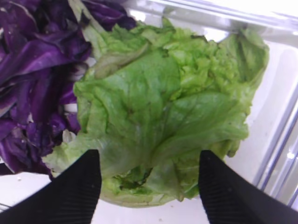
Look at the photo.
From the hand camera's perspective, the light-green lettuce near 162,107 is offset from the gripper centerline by 2.8 cm up.
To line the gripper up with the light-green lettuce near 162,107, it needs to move 0.7 cm to the right.
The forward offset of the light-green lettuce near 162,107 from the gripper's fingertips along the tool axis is 1.5 cm.
